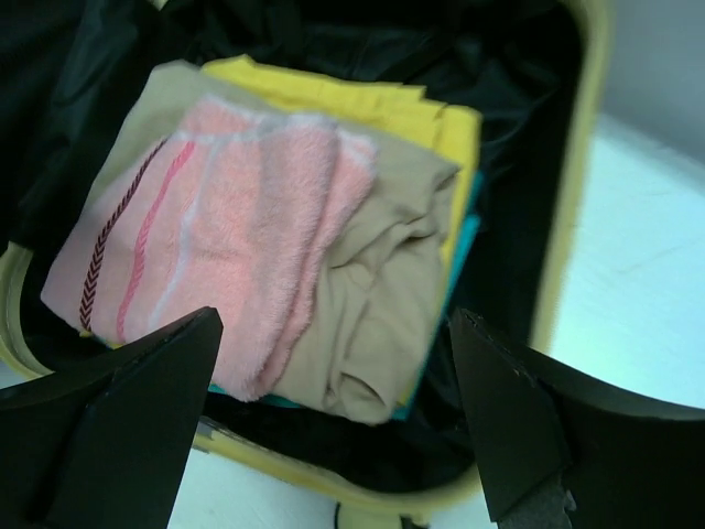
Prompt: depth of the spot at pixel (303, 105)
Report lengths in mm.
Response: 357 millimeters

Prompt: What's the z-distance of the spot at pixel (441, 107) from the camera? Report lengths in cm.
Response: 33.9 centimeters

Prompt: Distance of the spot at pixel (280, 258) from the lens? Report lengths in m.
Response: 0.229 meters

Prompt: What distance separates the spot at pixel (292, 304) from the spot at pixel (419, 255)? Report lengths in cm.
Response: 9.1 centimeters

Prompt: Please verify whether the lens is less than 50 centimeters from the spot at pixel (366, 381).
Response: yes

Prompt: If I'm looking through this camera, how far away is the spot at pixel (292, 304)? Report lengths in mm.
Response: 237 millimeters

